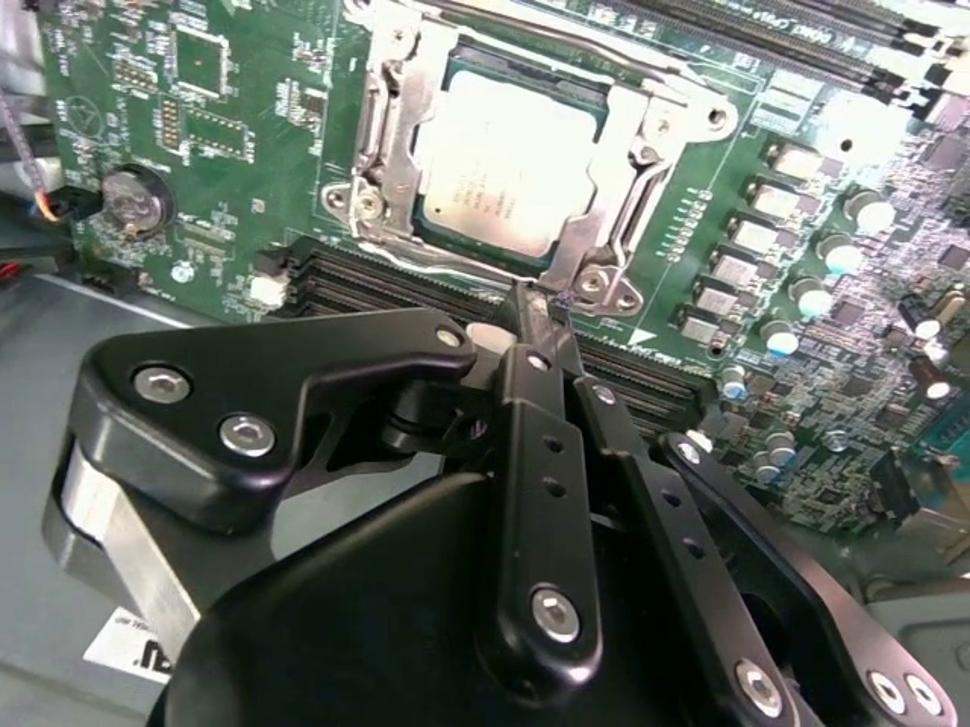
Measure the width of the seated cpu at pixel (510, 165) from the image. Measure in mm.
around 45 millimeters

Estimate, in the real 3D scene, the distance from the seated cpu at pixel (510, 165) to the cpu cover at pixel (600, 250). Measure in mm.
around 35 millimeters

